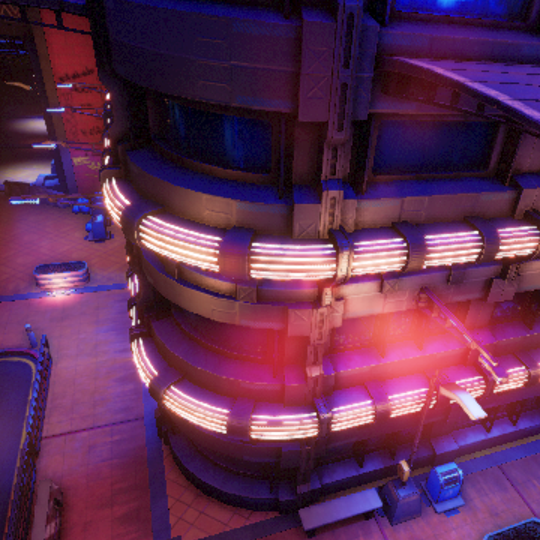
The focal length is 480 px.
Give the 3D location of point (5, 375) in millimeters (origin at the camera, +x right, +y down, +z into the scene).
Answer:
(-9901, 4126, 19896)

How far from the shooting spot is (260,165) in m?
9.71

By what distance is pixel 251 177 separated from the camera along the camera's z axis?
9.63 metres

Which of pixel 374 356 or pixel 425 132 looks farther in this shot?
pixel 374 356

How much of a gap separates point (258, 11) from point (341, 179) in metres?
3.04

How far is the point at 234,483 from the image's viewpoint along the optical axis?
47.5 ft

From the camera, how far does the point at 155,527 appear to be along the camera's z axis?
46.4 ft

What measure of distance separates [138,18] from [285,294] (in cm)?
564

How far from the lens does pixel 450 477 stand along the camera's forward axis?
552 inches

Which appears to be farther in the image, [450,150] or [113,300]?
[113,300]

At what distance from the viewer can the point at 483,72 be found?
22.4ft

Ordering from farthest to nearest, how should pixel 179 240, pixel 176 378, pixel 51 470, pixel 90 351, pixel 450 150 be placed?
pixel 90 351 > pixel 51 470 > pixel 176 378 > pixel 450 150 > pixel 179 240

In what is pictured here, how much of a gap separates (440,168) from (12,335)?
18877mm

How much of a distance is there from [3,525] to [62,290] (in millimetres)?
11970

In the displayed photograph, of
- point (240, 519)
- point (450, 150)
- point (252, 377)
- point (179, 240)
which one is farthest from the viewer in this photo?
point (240, 519)

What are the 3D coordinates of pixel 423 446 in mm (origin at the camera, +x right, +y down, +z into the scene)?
(5270, 6022, 15447)

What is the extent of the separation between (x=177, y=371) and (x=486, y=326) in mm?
8769

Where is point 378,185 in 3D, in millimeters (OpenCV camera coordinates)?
(2344, -1770, 9998)

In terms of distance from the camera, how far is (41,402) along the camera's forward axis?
18411 millimetres

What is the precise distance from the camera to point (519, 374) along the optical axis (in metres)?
12.9

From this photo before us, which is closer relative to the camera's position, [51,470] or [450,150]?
[450,150]

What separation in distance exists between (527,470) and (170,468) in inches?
479

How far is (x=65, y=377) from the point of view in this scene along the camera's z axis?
19.5 metres
